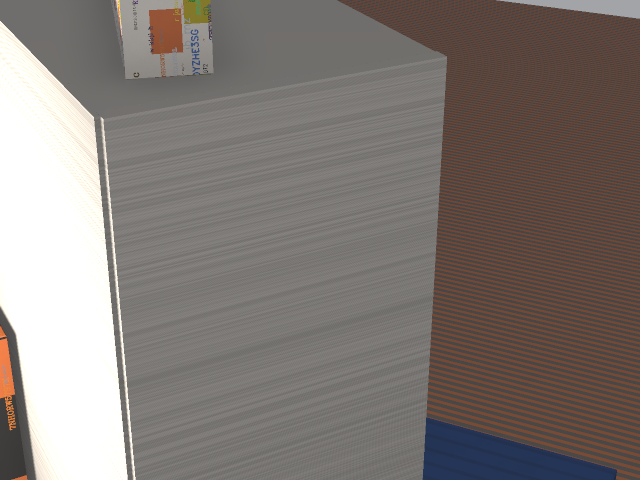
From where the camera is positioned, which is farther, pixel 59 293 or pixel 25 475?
pixel 25 475

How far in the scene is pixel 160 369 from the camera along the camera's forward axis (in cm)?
74.7

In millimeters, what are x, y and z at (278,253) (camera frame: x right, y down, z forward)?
(-27, 9, 753)

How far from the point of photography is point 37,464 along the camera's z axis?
1.094 metres

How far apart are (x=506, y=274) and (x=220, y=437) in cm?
244.4

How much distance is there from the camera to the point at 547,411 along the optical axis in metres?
2.615

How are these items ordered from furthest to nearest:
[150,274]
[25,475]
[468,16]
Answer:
[468,16], [25,475], [150,274]

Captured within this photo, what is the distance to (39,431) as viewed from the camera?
3.428 ft

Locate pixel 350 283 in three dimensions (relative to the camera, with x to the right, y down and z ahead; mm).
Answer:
(21, 30, 793)

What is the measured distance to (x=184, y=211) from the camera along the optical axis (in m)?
0.705

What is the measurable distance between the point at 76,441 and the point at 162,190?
300 millimetres

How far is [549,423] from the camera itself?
2.576 metres

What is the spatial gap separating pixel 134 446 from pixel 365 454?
192mm

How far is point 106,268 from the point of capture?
707 millimetres

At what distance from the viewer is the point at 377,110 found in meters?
0.743

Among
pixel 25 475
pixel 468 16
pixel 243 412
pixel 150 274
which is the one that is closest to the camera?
pixel 150 274

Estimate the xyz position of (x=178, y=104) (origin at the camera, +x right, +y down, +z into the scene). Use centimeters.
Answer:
(-8.2, -7.9, 67.4)

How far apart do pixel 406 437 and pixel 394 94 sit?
283mm

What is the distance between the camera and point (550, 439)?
8.284 ft

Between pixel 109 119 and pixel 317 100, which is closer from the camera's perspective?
pixel 109 119

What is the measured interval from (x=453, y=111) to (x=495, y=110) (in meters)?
0.156

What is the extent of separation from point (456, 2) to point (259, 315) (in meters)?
4.896

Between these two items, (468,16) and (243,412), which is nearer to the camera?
(243,412)
